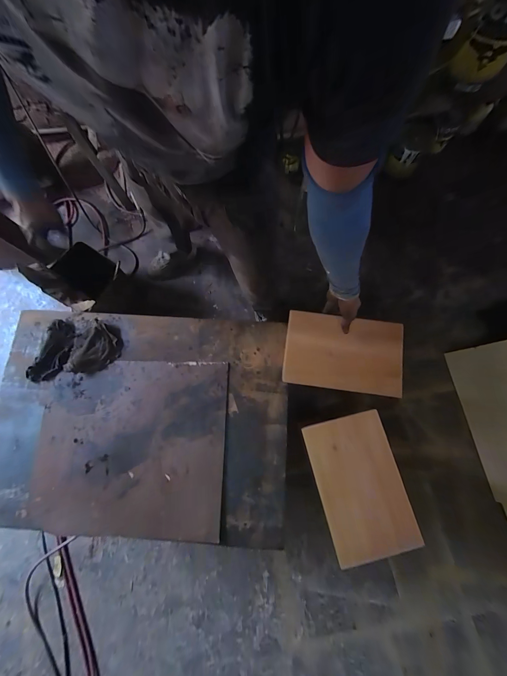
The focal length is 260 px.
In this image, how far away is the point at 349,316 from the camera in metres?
0.649

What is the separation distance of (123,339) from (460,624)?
1672 mm

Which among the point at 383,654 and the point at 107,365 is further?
the point at 383,654

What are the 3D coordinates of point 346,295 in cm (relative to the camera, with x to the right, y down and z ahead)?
(21.2, -9.7, 58.6)

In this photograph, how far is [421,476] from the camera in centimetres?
112.9

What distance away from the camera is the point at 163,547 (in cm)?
108.1

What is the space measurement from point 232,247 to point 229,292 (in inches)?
27.96

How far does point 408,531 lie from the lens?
0.620 metres

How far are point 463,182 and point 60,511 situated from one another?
250.8 centimetres

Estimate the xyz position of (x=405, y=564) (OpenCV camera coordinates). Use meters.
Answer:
(0.623, 0.930, 1.055)

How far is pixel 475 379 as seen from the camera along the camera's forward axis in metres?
1.118

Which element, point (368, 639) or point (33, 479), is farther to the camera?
point (368, 639)

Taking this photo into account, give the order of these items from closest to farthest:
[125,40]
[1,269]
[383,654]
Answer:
[125,40] < [383,654] < [1,269]

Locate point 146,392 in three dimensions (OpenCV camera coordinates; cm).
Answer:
(-33.1, 17.0, 79.8)

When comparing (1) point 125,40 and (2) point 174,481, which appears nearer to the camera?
(1) point 125,40

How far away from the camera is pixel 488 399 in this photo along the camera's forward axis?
1.066 meters

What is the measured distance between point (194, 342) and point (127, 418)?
0.302m

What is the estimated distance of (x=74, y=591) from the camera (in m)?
1.063

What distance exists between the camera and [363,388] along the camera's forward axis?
73.8 cm

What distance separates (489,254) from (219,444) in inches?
75.83

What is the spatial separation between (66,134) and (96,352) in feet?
5.386

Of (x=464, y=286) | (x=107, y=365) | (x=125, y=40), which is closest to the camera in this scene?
(x=125, y=40)

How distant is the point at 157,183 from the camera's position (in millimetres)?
560
